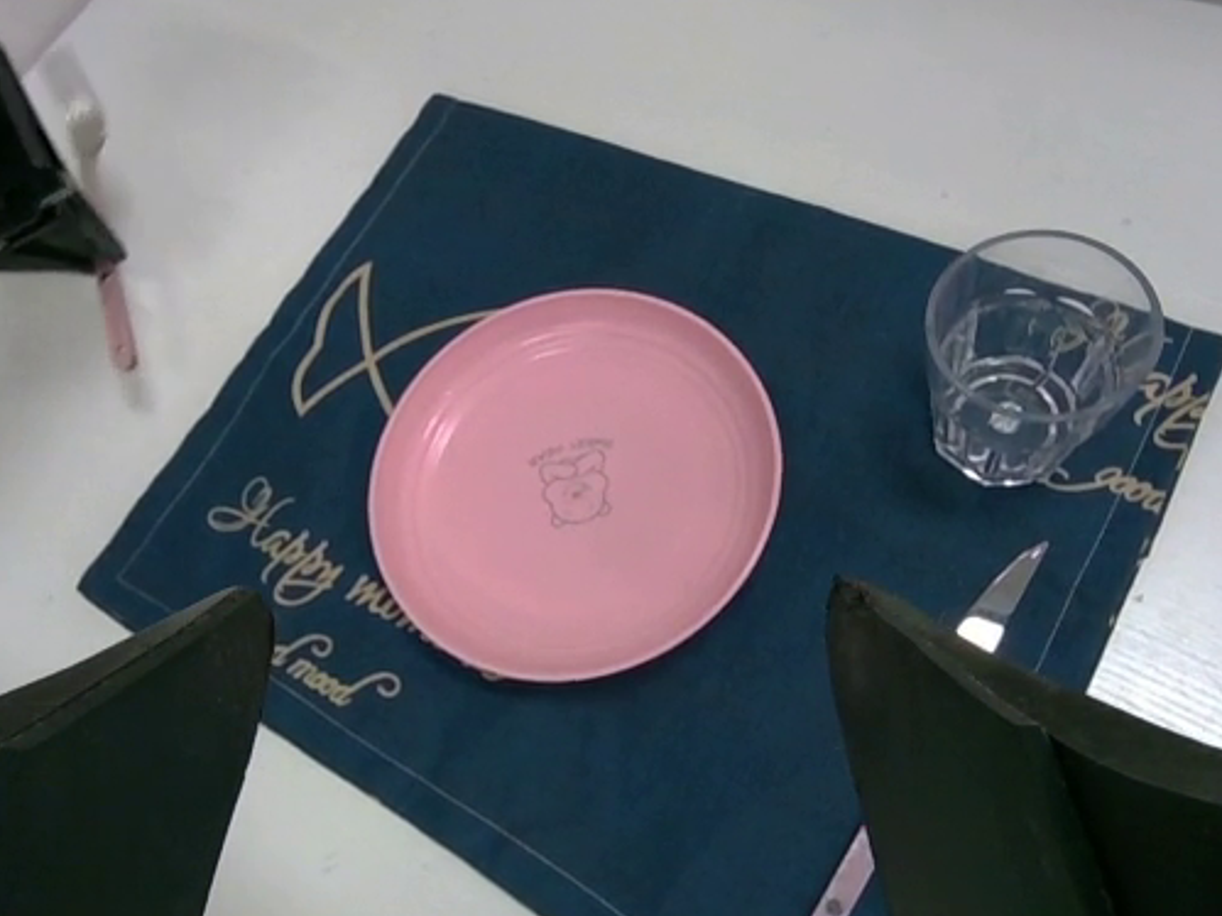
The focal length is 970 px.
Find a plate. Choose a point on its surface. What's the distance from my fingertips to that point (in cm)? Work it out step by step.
Where the fingertips would meet: at (546, 605), depth ≈ 14.9 cm
Plate: at (579, 473), depth ≈ 47.8 cm
Forward = object depth - fingertip depth = 47.8 - 14.9 = 32.9 cm
Right of the fingertips ≈ 0.5 cm
Down from the fingertips ≈ -2.2 cm
Distance = sqrt(forward^2 + right^2 + down^2) = sqrt(32.9^2 + 0.5^2 + (-2.2)^2) = 33.0 cm
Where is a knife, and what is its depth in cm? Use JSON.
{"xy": [985, 620], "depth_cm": 40.7}
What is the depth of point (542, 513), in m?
0.474
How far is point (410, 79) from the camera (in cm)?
62.0
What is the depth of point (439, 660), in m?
0.461
